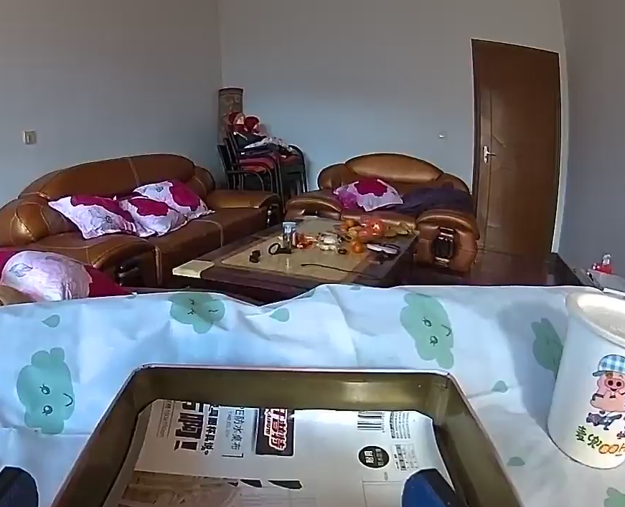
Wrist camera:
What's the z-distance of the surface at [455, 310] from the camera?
About 0.344 m
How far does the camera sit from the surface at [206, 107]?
About 4.289 m
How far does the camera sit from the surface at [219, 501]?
About 0.201 m
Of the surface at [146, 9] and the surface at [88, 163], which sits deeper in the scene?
The surface at [146, 9]
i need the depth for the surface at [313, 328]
About 0.311 m
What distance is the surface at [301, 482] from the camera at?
About 0.221 m
